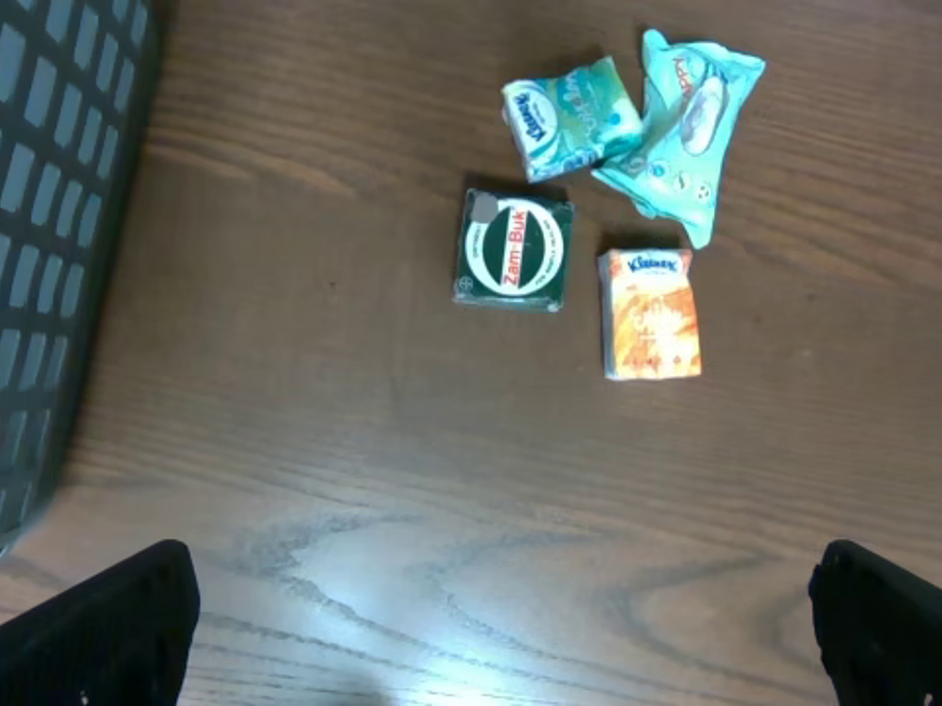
width check, the orange pack vs 7 cm: is it wider
Answer yes or no.
no
Would the green box make it through a 10 cm-wide passage? Answer yes or no.
yes
